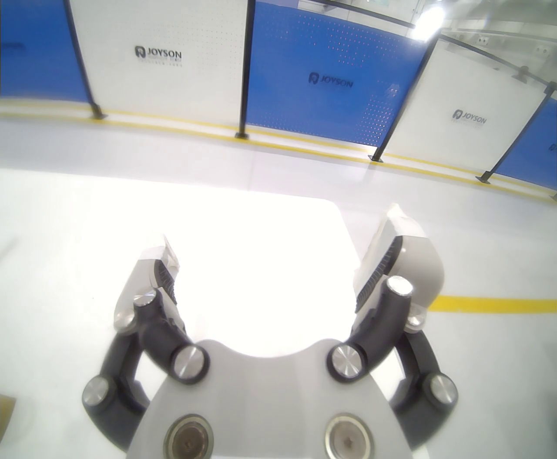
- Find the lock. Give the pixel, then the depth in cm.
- The camera can't see the lock from here.
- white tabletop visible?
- Yes.
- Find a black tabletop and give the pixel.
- I don't see the black tabletop anywhere in the frame.
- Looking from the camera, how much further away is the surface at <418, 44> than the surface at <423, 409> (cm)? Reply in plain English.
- The surface at <418, 44> is more remote from the camera than the surface at <423, 409> by 150 centimetres.
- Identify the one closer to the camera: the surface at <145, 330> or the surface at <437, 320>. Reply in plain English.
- Of the surface at <145, 330> and the surface at <437, 320>, the lower depth value goes to the surface at <145, 330>.
